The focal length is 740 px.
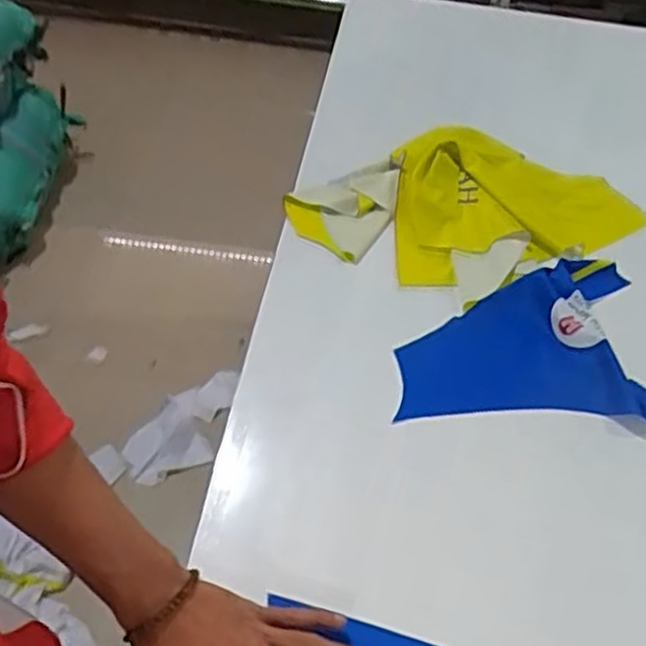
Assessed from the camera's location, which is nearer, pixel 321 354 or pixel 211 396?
pixel 321 354

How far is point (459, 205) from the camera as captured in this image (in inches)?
34.87

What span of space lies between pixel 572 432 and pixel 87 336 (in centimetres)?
148.6

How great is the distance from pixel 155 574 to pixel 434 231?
515mm

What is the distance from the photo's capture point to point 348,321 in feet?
2.67

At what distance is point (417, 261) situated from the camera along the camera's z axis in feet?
2.82

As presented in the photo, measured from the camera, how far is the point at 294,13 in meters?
2.64

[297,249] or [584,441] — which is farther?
[297,249]

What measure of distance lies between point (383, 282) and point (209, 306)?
1.22 m

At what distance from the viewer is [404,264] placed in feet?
2.84

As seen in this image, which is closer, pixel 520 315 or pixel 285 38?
pixel 520 315

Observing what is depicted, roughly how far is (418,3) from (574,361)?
33.15 inches

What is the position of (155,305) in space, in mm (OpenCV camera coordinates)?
(-434, -44, 2021)

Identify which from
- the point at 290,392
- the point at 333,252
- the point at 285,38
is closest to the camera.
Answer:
the point at 290,392

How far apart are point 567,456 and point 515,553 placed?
4.80 inches

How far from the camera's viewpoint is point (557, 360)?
2.415 feet

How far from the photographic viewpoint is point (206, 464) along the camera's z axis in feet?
5.20

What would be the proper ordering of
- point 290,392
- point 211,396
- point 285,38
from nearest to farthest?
point 290,392 < point 211,396 < point 285,38

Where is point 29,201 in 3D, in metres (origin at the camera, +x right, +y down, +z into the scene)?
(-0.778, -0.323, 2.113)

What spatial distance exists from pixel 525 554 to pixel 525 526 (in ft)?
0.10

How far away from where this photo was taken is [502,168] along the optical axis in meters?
0.92

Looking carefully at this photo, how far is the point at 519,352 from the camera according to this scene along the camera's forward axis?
74.6cm

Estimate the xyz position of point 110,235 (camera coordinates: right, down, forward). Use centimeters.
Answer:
(-75.4, -31.2, 279.2)
